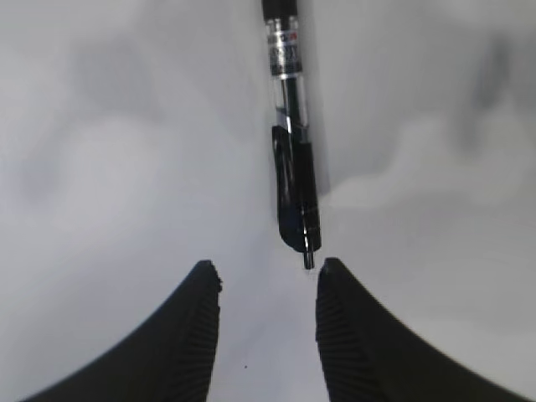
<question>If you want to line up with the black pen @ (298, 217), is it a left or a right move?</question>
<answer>right</answer>
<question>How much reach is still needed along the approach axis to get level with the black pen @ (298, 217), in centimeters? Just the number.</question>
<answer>3.4</answer>
